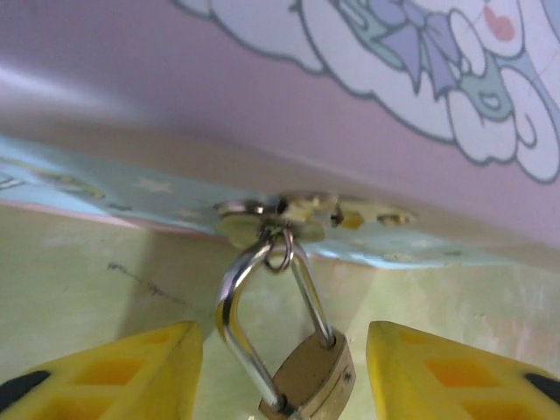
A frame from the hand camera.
Which way should you move, and how far in each direction, so you point directly at the tiny brass padlock located at (310, 375) (cm)? -> The horizontal and vertical correction to target the tiny brass padlock located at (310, 375) is 0.7 cm right and 1.4 cm down.
